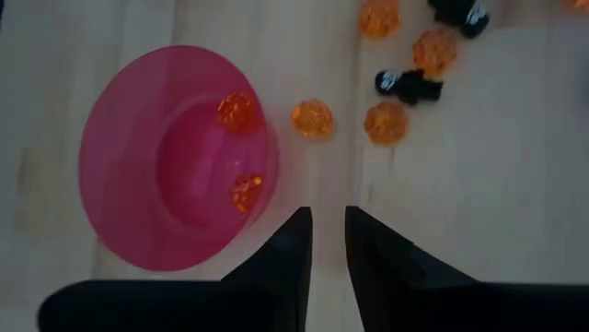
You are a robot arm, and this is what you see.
Query: Suppose the right arm holds the pink bowl located at (164, 160) and the left arm holds the orange Halloween decoration located at (387, 119), each across its width. Which arm has its fingers farther apart, right arm or left arm?
Result: Right arm.
Query: Which would be easier to squeeze onto a nearly full shelf, the orange Halloween decoration located at (387, 119) or the pink bowl located at (164, 160)?
Result: The orange Halloween decoration.
Query: If the goal is to get the pink bowl located at (164, 160) farther from the photo's vertical midline, should I tap its right or left side?
Result: Right.
Query: To get the pink bowl located at (164, 160) more centred, should the arm rotate the camera a bit left?
Result: Yes.
